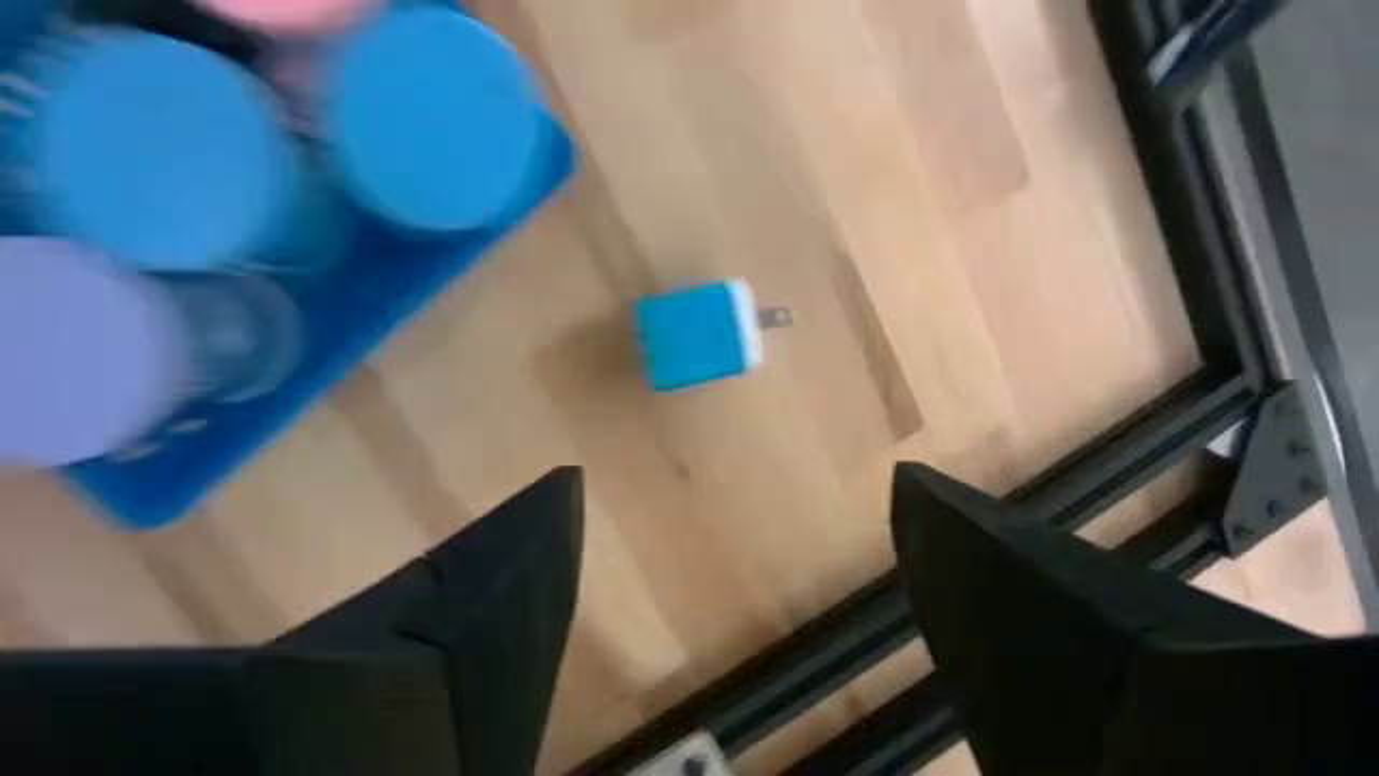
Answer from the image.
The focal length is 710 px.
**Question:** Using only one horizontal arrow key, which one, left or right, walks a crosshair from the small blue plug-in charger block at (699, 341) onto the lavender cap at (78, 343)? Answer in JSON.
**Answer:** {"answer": "left"}

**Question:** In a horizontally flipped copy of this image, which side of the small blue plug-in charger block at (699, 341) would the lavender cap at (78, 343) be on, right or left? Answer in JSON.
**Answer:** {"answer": "right"}

